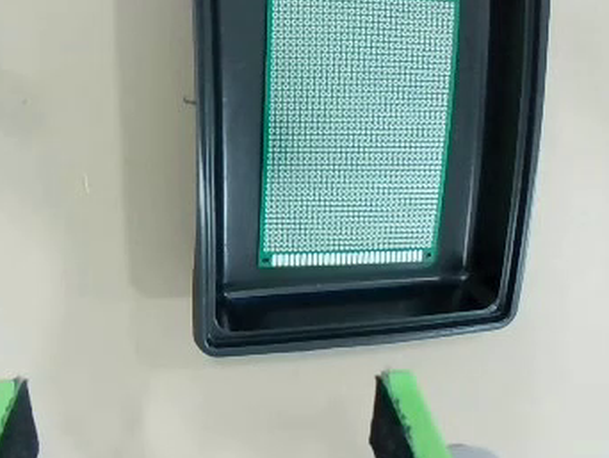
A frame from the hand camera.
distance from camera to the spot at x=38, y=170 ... 23.8 centimeters.
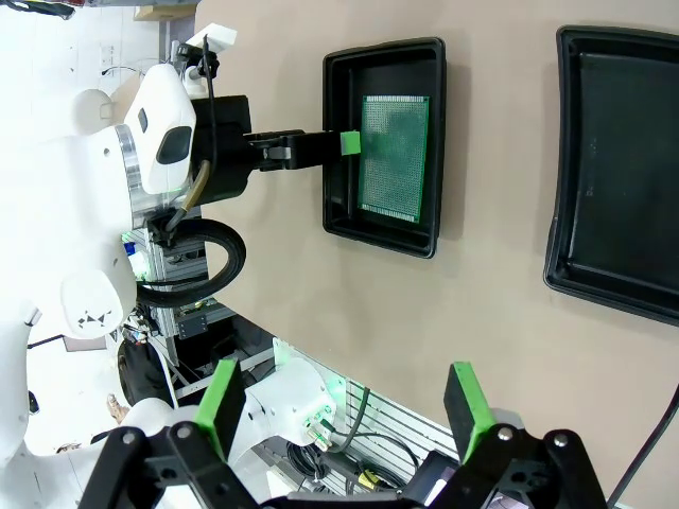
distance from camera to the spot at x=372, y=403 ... 68.2 centimeters.
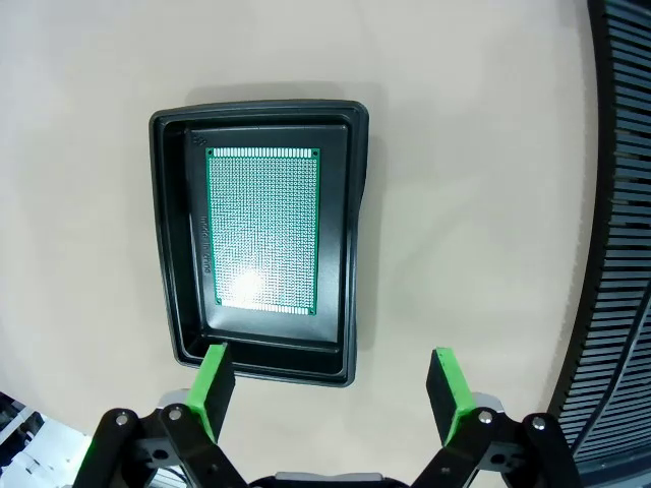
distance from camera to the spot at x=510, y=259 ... 23.2 centimeters.
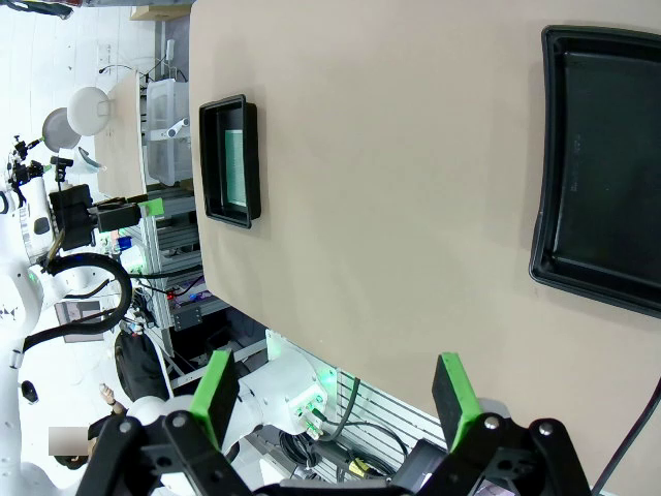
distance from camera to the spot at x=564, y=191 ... 24.0 centimeters.
